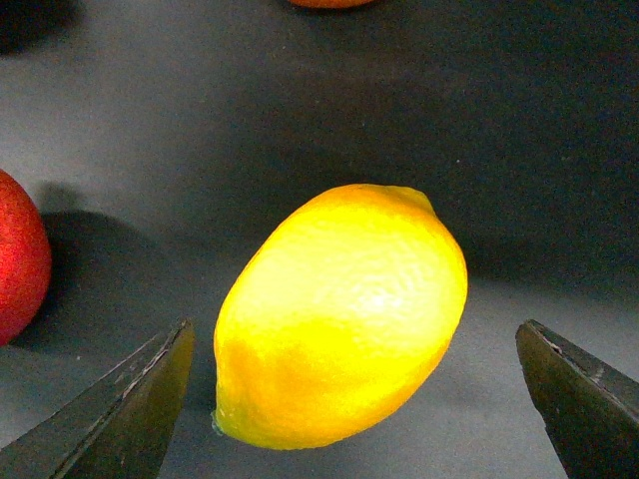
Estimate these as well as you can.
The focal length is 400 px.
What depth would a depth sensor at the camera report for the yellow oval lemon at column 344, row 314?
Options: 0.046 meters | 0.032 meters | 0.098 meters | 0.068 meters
0.098 meters
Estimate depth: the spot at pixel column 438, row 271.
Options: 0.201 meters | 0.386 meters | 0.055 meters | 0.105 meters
0.105 meters
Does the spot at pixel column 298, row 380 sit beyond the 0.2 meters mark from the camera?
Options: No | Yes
No
